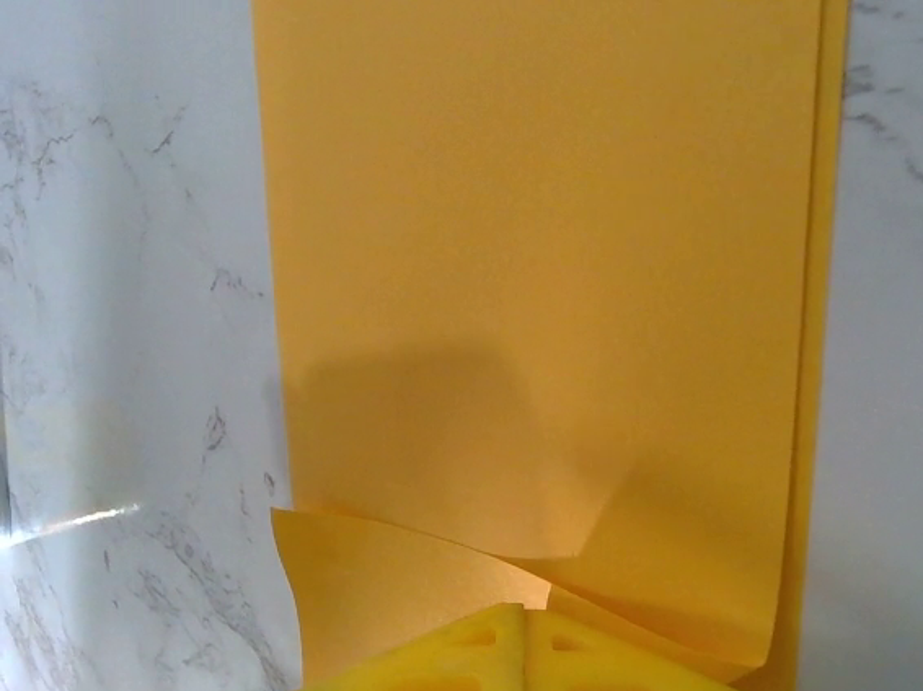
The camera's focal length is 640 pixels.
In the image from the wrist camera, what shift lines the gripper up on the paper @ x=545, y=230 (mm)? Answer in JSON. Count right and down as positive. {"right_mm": 2, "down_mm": -56}
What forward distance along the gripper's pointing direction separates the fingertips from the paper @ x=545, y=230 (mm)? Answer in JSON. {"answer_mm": 15}
